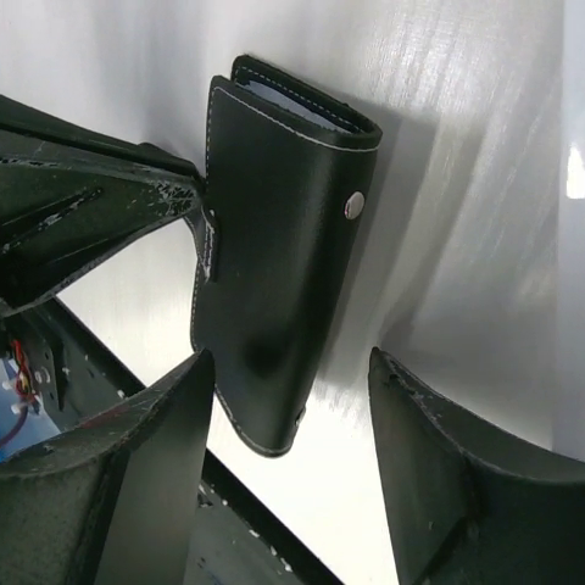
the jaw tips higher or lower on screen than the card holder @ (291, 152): lower
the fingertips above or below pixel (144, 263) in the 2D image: below
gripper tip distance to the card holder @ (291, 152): 63 millimetres
